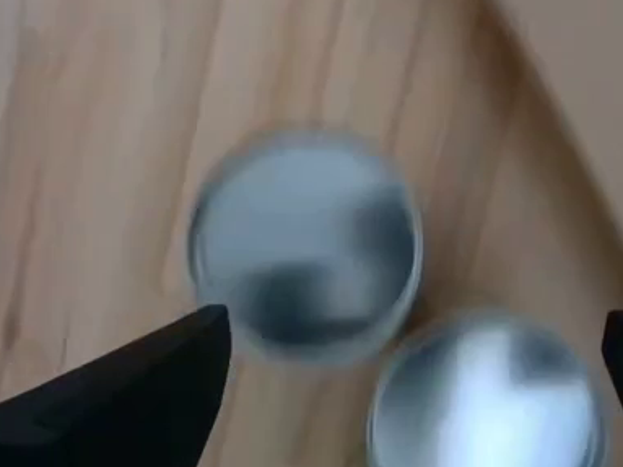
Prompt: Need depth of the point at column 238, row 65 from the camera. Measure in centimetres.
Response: 25.2 cm.

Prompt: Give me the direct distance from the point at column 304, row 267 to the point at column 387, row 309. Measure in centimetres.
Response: 2.6 cm.

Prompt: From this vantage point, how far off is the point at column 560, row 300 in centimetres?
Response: 22.8 cm.

